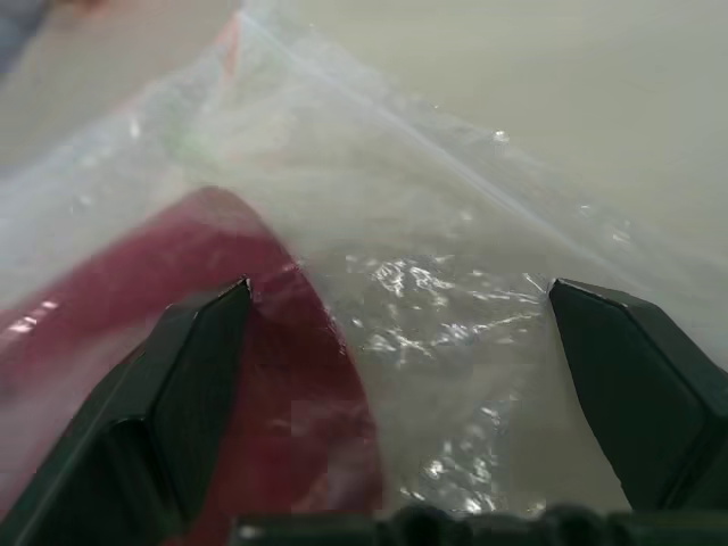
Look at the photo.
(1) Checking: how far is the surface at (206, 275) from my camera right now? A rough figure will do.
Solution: Approximately 11 centimetres.
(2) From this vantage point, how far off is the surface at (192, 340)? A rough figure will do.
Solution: Approximately 7 centimetres.
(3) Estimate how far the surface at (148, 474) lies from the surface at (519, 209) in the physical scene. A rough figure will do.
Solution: Approximately 9 centimetres.
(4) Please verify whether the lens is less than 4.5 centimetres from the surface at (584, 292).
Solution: No.
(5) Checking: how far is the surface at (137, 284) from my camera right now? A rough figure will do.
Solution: Approximately 11 centimetres.
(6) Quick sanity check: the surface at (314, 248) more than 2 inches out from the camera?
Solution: Yes.
